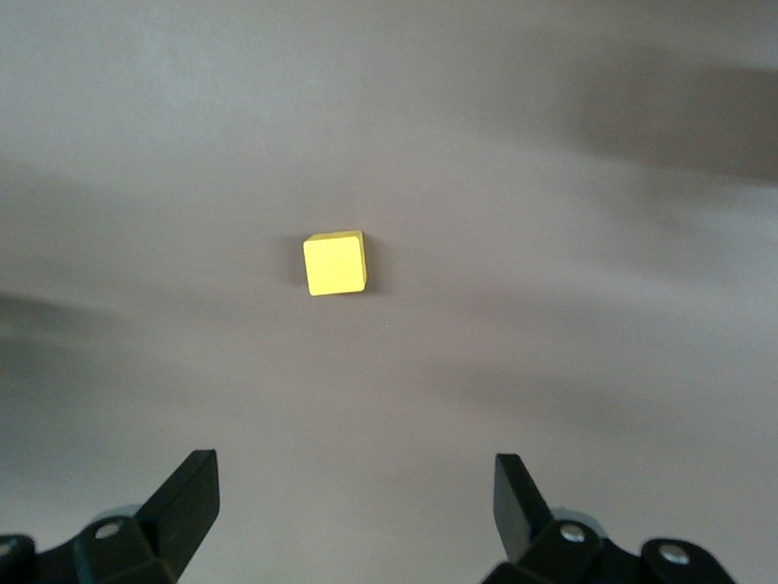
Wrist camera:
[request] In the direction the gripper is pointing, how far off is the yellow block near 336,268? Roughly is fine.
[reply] The yellow block near 336,268: 0.26 meters.
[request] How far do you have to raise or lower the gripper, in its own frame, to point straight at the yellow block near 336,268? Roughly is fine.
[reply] Move the gripper 0.05 meters up.
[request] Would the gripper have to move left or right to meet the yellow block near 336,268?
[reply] Left, no doubt.
